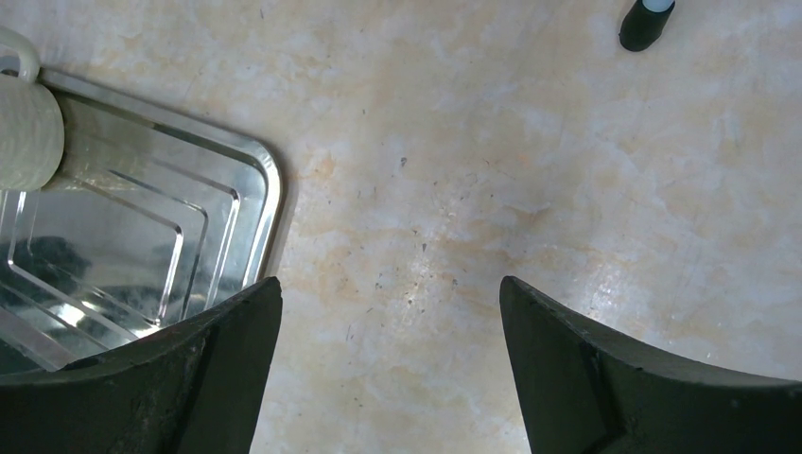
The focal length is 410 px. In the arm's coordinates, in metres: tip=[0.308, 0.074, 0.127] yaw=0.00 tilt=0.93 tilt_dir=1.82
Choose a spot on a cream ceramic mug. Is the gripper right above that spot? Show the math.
Cream ceramic mug: pixel (31, 123)
Spot straight below the gripper: (450, 266)
Error right in the picture ≈ -0.355 m
Error up in the picture ≈ 0.114 m
Picture right, in the arm's axes = (cos(yaw), sin(yaw)) = (cos(0.00), sin(0.00)) = (1.000, 0.000)
Picture up, in the arm's axes = (-sin(yaw), cos(yaw)) = (0.000, 1.000)
Move = error right * picture right + error up * picture up = -0.355 * (1.000, 0.000) + 0.114 * (0.000, 1.000) = (-0.355, 0.114) m
Target = tip + move = (0.308, 0.074) + (-0.355, 0.114) = (-0.047, 0.188) m
Length of the move = sqrt((-0.355)^2 + 0.114^2) = 0.373 m
Lined up (within 0.02 m)? 0.373 >= 0.02, so no
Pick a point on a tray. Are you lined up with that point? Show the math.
Tray: pixel (134, 243)
Spot straight below the gripper: (450, 266)
Error right in the picture ≈ -0.270 m
Error up in the picture ≈ 0.013 m
Picture right, in the arm's axes = (cos(yaw), sin(yaw)) = (cos(0.00), sin(0.00)) = (1.000, 0.000)
Picture up, in the arm's axes = (-sin(yaw), cos(yaw)) = (0.000, 1.000)
Move = error right * picture right + error up * picture up = -0.270 * (1.000, 0.000) + 0.013 * (0.000, 1.000) = (-0.270, 0.013) m
Target = tip + move = (0.308, 0.074) + (-0.270, 0.013) = (0.038, 0.087) m
Length of the move = sqrt((-0.270)^2 + 0.013^2) = 0.270 m
Lined up (within 0.02 m)? 0.270 >= 0.02, so no
